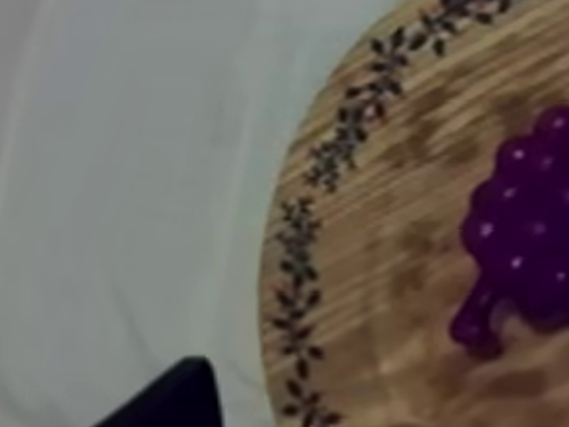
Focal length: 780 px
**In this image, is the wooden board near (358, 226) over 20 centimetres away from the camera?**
yes

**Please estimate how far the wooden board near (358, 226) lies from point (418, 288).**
3.9 centimetres

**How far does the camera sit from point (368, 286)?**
34.3 centimetres

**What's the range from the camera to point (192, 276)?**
40.6 centimetres

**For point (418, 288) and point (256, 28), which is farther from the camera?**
point (256, 28)

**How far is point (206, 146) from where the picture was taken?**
41.2 centimetres

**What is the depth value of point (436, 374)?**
32.3 centimetres

